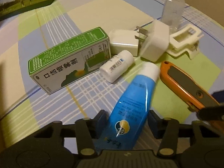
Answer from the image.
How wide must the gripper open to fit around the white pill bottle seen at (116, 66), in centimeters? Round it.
Just about 3 cm.
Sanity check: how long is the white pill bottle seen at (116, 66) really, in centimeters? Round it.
5 cm end to end.
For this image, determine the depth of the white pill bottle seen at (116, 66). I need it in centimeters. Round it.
It's roughly 18 cm from the lens.
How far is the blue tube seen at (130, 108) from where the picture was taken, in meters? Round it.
Roughly 0.15 m.
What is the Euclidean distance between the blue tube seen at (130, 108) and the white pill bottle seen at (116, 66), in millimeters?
60 mm
